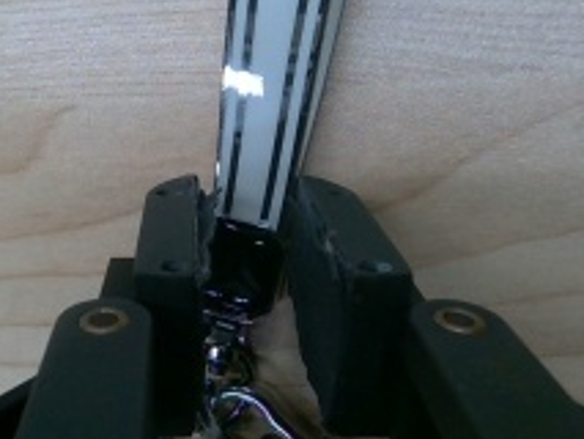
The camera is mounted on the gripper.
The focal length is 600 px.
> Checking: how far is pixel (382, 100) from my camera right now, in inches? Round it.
4 in
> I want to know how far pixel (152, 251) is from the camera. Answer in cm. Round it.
8 cm
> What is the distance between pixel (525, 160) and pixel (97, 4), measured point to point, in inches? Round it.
3 in
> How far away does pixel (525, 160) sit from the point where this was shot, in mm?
110 mm
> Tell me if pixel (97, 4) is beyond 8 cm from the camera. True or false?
true
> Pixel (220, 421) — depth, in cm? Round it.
10 cm
